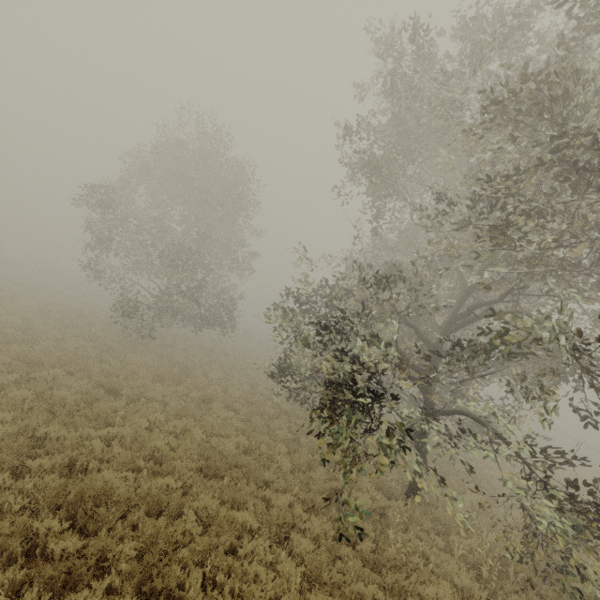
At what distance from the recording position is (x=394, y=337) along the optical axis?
20.7 feet

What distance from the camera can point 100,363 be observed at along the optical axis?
14625 mm

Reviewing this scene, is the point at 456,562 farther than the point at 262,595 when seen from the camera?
Yes

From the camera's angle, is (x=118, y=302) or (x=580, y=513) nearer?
(x=580, y=513)

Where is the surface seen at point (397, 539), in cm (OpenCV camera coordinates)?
(234, 572, 716)

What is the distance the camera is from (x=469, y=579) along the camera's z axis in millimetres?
6371

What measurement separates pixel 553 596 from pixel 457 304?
7.48 m

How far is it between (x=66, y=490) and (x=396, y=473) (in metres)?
10.3

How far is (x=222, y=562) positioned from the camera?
5.16 metres

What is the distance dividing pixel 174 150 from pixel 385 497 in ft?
76.2

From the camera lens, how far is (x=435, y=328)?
34.3 ft

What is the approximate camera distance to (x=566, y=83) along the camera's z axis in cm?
539

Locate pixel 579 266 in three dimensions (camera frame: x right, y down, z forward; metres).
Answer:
(5.74, -0.68, 6.15)

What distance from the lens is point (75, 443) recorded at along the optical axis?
24.7 ft

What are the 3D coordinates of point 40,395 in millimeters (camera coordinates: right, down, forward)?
(-8060, 2959, 9328)

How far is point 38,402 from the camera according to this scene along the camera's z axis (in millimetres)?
8992

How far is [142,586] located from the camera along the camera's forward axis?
465 cm

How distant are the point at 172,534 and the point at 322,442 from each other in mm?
3247

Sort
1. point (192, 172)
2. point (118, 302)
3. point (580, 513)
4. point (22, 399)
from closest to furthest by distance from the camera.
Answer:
1. point (580, 513)
2. point (22, 399)
3. point (118, 302)
4. point (192, 172)

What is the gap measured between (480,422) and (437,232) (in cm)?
642

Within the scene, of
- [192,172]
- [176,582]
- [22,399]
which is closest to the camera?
[176,582]

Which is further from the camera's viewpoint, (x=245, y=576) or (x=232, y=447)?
(x=232, y=447)
